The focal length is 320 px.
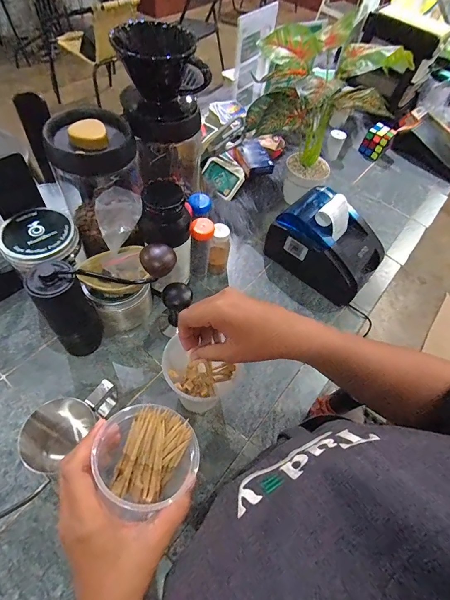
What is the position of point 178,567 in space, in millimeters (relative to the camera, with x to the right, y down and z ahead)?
(-36, 204, 244)

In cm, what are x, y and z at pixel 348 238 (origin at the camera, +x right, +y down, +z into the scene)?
(20.0, -10.1, 52.0)

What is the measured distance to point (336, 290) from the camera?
52.3cm

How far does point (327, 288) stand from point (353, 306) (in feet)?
0.21

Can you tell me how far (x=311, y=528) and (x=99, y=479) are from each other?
0.16 meters

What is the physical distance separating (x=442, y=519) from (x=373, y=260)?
0.44m

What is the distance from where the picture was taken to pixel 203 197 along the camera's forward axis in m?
0.49

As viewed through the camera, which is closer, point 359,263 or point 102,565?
point 102,565

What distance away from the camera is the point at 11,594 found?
1.030 feet

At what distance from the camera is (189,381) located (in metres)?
0.38

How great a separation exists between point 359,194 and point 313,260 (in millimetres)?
312

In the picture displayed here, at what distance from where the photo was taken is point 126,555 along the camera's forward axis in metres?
0.24

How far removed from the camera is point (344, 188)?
0.73 m

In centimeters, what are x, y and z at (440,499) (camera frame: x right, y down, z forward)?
(12.2, 11.3, 18.0)

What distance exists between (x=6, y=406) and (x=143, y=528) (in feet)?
0.88

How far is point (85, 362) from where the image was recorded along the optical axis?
1.467 feet

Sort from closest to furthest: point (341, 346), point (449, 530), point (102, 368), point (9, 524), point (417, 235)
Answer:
point (449, 530)
point (341, 346)
point (9, 524)
point (102, 368)
point (417, 235)

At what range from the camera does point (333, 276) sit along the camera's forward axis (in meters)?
0.51

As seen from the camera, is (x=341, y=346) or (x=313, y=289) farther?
(x=313, y=289)

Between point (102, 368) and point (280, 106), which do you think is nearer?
point (102, 368)

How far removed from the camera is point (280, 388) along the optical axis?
0.46 m

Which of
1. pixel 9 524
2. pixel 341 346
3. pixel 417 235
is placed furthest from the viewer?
pixel 417 235

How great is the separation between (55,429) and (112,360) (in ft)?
0.41
